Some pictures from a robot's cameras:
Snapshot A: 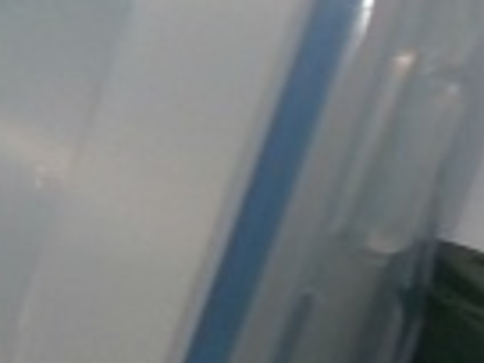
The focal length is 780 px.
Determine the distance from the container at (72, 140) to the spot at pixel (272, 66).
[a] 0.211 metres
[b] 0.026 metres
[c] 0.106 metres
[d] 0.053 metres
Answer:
[d]
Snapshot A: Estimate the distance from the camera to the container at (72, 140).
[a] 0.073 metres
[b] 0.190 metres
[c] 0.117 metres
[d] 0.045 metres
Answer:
[b]
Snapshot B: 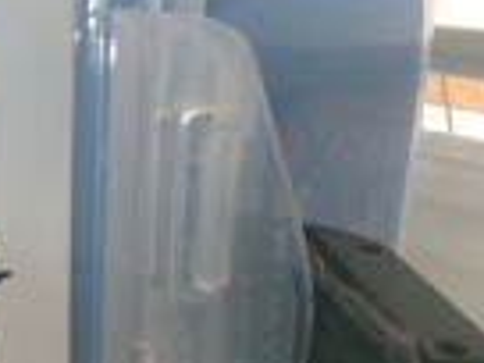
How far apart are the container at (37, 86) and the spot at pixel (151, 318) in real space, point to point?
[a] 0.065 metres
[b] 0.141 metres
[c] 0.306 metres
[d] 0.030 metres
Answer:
[d]
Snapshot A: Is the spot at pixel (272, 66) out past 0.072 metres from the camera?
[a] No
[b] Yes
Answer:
[b]
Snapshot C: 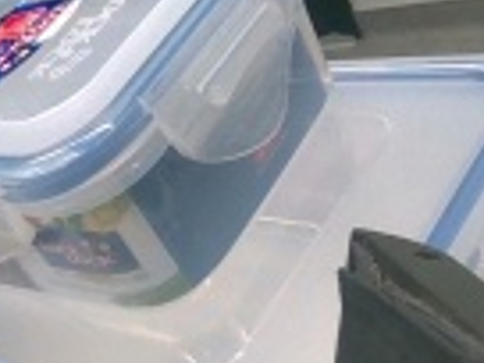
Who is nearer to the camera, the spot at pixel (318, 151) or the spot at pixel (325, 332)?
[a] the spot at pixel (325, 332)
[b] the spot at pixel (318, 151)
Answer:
[a]
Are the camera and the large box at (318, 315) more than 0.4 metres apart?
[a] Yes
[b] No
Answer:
[b]
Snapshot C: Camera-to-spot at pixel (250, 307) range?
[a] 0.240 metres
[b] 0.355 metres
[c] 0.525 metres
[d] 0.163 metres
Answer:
[d]
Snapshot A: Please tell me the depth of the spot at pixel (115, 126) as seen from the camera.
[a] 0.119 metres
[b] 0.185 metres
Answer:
[b]
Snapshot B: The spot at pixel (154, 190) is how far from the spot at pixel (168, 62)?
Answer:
0.013 metres.
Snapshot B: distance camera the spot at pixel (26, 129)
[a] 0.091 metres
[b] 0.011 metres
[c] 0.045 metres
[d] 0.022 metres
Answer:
[a]
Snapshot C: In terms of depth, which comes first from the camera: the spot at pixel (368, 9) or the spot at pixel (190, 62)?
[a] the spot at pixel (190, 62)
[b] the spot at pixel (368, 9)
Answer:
[a]
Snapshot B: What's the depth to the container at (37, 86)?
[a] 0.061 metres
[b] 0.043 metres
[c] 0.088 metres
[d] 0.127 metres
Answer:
[c]
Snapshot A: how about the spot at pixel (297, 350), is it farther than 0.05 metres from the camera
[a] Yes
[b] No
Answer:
[a]
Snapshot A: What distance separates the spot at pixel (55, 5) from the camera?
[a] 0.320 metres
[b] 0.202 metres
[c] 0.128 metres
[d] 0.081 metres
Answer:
[b]
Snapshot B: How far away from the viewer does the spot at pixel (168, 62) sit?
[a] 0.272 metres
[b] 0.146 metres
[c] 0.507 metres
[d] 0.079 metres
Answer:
[d]
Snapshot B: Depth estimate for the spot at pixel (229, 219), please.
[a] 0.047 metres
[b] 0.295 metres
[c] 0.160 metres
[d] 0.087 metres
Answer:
[d]
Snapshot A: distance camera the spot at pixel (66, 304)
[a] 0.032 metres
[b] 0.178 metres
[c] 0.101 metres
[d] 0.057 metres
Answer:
[b]
